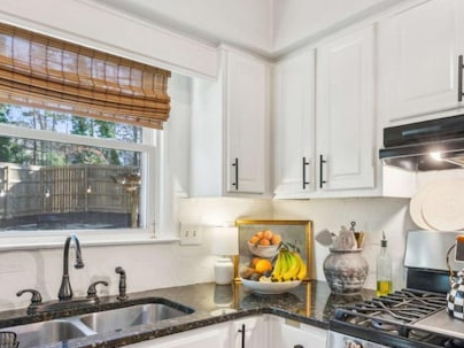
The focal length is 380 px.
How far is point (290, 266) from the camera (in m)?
2.072
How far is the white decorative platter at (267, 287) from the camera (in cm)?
189.9
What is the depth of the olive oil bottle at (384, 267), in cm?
185.4
